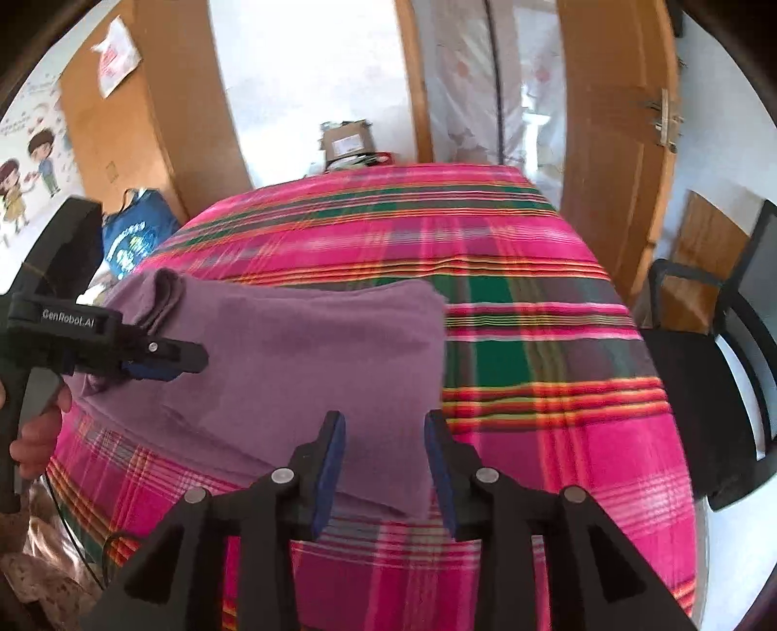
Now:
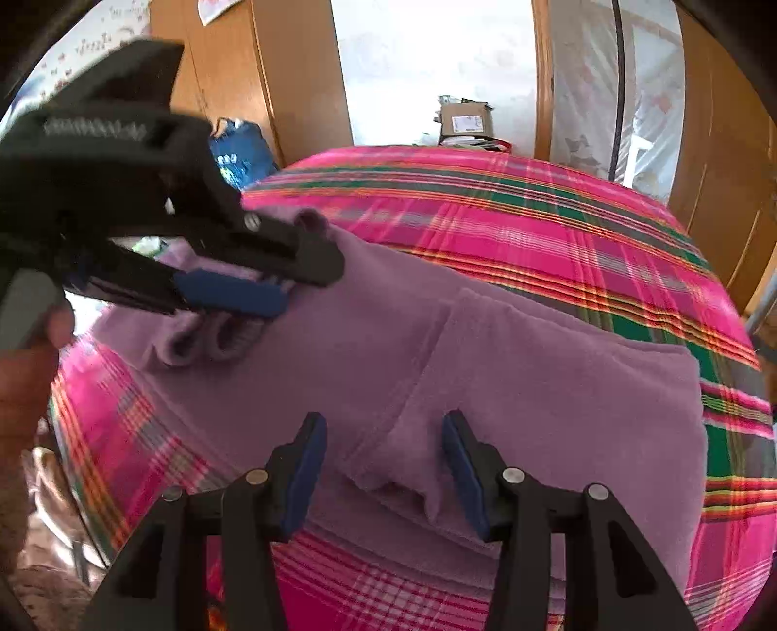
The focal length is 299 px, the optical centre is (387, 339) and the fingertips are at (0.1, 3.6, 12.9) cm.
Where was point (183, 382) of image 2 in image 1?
[106, 395]
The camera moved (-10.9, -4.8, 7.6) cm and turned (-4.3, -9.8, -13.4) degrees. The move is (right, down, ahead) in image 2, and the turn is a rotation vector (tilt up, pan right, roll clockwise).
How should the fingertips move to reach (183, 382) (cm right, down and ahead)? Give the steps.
In image 1: (106, 395)
Lens distortion: too large to triangulate
Estimated depth ≈ 15.1 cm
Right of the camera ≈ -12.5 cm
Down from the camera ≈ 2.6 cm
Offset = (right, down, depth) - fingertips = (-12.5, 2.6, 15.1) - (0.1, 3.6, 12.9) = (-12.6, -1.0, 2.2) cm
Between the fingers? no
